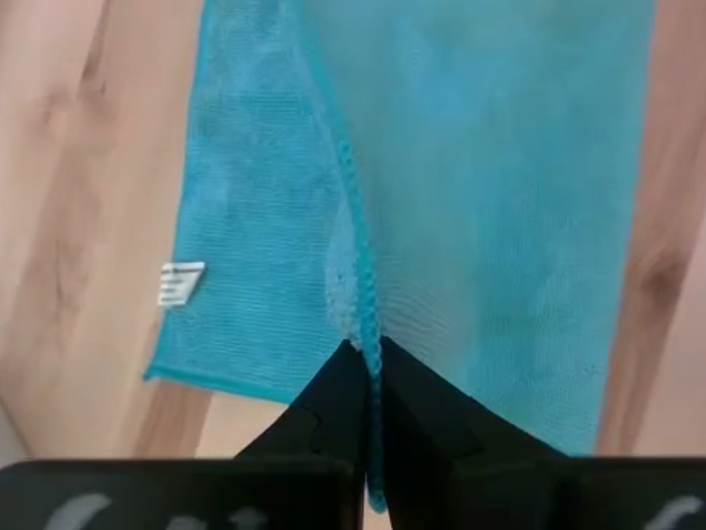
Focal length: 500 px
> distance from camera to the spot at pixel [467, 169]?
Looks like 214 millimeters.
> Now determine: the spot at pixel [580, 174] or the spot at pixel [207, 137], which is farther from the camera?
The spot at pixel [207, 137] is the more distant one.
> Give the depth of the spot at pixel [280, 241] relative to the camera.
Estimated at 231 millimeters.
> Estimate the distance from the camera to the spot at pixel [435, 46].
Approximately 222 millimeters.
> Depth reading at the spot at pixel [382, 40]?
226 millimeters, roughly.
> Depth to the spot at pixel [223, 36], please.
Roughly 247 millimeters from the viewpoint.
